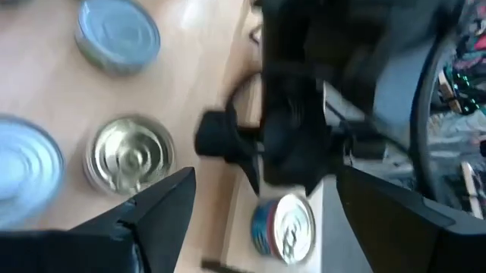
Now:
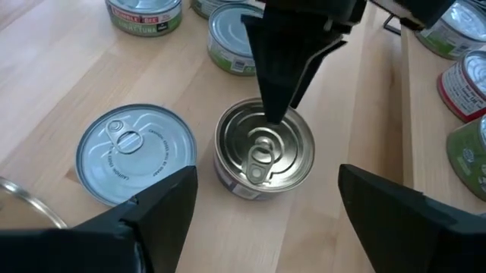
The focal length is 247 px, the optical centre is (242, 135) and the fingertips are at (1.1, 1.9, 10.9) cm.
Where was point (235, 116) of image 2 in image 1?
[108, 132]
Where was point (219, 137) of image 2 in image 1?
[90, 152]
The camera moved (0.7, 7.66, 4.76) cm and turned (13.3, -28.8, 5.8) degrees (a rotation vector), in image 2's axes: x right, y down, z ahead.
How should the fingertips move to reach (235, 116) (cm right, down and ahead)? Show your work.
In image 1: (108, 132)
Lens distortion: small
With the camera's turn undone = (108, 132) rotated by (-13.3, 28.8, -5.8) degrees = (245, 194)
Shift in y = 194 − 116 = 78 px
Pixels from centre = 194 − 135 = 59 px
Depth = (focal length × move down − pixels from centre × move ahead) / shift = (247 × 7.66 − 59 × 4.76) / 78 = (1892.02 − 280.84) / 78 = 1611.18 / 78 = 20.7 cm
Right of the camera = (x − centre x) × depth / focal length = (235 − 242) × 20.7 / 247 = -0.6 cm
Down from the camera = (y − centre y) × depth / focal length = (116 − 135) × 20.7 / 247 = -1.6 cm
From the fingertips = (right, down, depth) − fingertips = (-0.6, -1.6, 20.7) − (1.1, 1.9, 10.9) = (-1.7, -3.5, 9.8) cm
Would the fingertips close on that exact spot? no
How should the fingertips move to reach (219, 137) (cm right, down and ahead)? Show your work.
In image 1: (90, 152)
Lens distortion: small
With the camera's turn undone = (90, 152) rotated by (-13.3, 28.8, -5.8) degrees = (232, 214)
Shift in y = 214 − 137 = 77 px
Pixels from centre = 214 − 135 = 79 px
Depth = (focal length × move down − pixels from centre × move ahead) / shift = (247 × 7.66 − 79 × 4.76) / 77 = (1892.02 − 376.04) / 77 = 1515.98 / 77 = 19.7 cm
Right of the camera = (x − centre x) × depth / focal length = (219 − 242) × 19.7 / 247 = -1.8 cm
Down from the camera = (y − centre y) × depth / focal length = (137 − 135) × 19.7 / 247 = 0.2 cm
From the fingertips = (right, down, depth) − fingertips = (-1.8, 0.2, 19.7) − (1.1, 1.9, 10.9) = (-2.9, -1.7, 8.8) cm
Would the fingertips close on that exact spot? no
